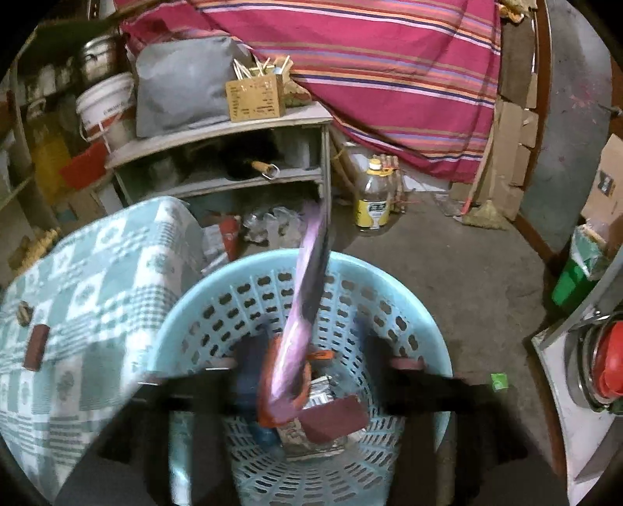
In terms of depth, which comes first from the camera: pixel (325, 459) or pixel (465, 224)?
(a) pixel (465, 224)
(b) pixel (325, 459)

(b) pixel (325, 459)

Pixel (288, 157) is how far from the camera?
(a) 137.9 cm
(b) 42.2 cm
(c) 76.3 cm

(c) 76.3 cm

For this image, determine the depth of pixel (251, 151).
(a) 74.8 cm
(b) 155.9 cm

(a) 74.8 cm

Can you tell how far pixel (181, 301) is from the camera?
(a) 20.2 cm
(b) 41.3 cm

(a) 20.2 cm

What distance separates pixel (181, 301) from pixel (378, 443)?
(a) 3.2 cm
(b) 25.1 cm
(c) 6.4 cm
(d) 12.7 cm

(b) 25.1 cm

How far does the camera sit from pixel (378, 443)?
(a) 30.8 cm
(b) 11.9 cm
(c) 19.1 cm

(c) 19.1 cm

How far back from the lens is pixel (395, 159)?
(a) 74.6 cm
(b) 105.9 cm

(b) 105.9 cm

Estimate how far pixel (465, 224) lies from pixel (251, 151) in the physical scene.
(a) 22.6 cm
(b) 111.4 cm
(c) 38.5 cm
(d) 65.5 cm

(b) 111.4 cm

